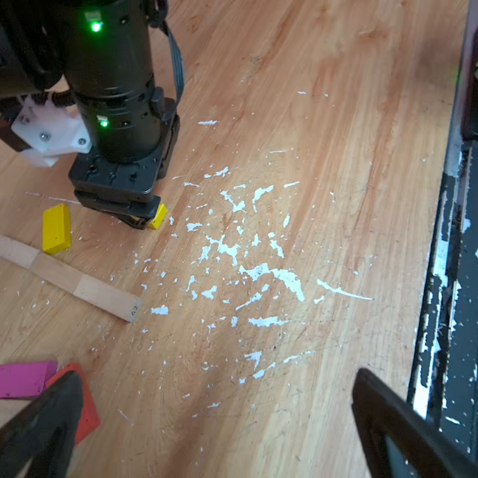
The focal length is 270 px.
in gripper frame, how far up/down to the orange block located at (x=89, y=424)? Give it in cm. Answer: down 16.5 cm
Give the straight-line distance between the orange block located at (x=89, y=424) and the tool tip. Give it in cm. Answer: about 21.5 cm
